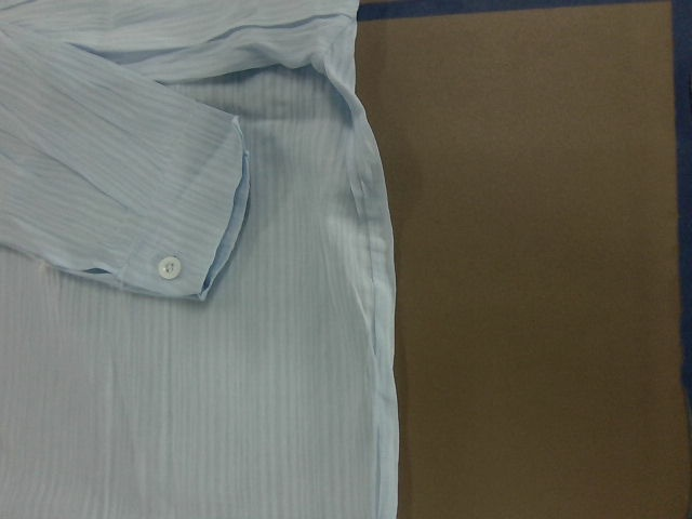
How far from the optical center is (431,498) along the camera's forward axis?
244mm

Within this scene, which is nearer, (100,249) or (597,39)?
(597,39)

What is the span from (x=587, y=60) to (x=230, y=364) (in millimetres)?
239

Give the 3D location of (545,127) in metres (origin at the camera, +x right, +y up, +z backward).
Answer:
(0.099, 0.065, -0.250)

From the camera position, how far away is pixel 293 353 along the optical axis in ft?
0.848

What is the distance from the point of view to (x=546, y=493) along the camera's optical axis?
23.6 cm

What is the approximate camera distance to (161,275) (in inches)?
10.66

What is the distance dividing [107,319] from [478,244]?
0.668 ft

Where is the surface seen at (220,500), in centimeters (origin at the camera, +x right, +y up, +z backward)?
(-6.6, -12.5, -25.8)

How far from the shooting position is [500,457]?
24.0 centimetres

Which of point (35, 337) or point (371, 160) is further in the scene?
point (35, 337)

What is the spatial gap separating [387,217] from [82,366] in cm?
18.7

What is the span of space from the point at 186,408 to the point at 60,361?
0.261 ft

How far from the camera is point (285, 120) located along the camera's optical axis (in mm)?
268

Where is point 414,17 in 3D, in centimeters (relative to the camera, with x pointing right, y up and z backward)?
(3.6, 12.7, -26.5)

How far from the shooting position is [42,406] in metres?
0.279

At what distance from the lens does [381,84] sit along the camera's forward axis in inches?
10.41

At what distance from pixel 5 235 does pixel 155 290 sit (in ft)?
0.330

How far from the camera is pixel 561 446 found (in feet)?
0.776

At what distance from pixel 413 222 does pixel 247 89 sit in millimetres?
117

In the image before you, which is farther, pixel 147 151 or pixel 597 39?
pixel 147 151
